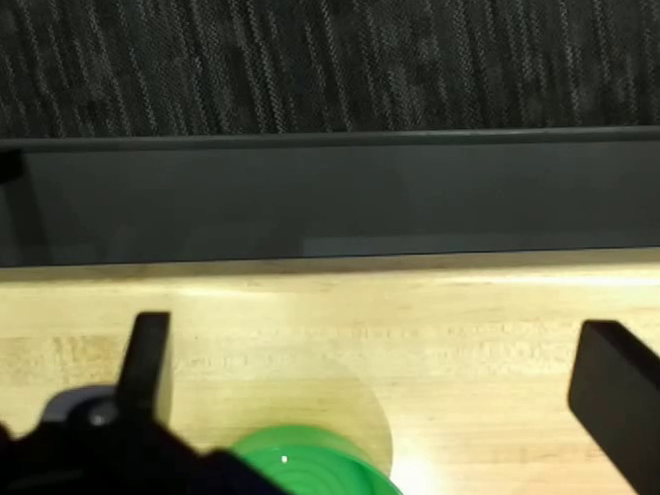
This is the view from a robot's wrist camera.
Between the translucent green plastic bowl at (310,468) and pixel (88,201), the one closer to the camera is the translucent green plastic bowl at (310,468).
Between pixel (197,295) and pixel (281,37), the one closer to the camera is pixel (197,295).
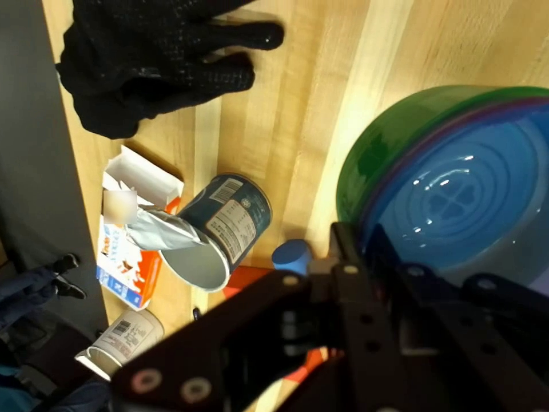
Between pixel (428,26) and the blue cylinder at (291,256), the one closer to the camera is pixel (428,26).
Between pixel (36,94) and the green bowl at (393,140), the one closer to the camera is the green bowl at (393,140).
